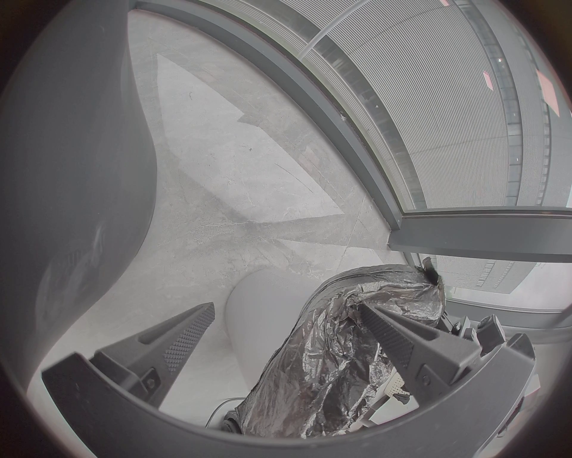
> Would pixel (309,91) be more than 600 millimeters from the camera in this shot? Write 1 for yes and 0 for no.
0
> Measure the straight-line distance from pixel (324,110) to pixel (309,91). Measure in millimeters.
Best guess: 58 millimeters.
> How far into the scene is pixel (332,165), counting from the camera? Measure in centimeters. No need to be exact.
That's 38 centimeters.
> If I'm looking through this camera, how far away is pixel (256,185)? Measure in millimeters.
I'd estimate 285 millimeters.
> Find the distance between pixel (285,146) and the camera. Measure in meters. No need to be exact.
I'd estimate 0.31 meters.
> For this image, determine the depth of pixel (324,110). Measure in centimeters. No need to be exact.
I'd estimate 31 centimeters.
